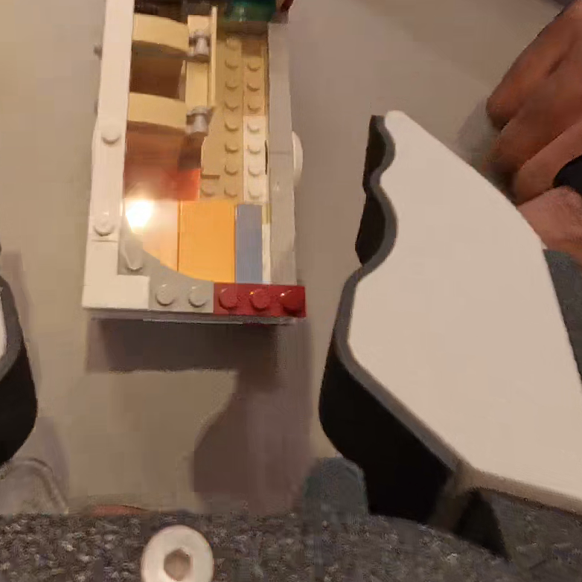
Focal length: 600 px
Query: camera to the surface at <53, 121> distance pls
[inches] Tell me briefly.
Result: From the viewpoint of this photo, the surface at <53, 121> is 8.1 in away.
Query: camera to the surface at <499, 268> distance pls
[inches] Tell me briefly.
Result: From the viewpoint of this photo, the surface at <499, 268> is 3.6 in away.
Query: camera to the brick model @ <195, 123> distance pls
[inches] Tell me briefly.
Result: From the viewpoint of this photo, the brick model @ <195, 123> is 6.2 in away.
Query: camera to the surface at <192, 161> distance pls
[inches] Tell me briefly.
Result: From the viewpoint of this photo, the surface at <192, 161> is 6.6 in away.
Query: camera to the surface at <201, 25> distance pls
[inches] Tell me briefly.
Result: From the viewpoint of this photo, the surface at <201, 25> is 6.3 in away.
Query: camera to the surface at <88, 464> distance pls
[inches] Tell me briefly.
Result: From the viewpoint of this photo, the surface at <88, 464> is 7.9 in away.
